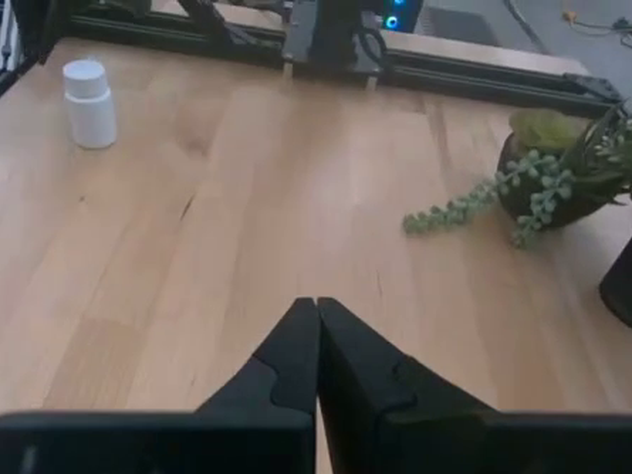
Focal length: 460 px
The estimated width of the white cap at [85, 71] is 1.3 inches.
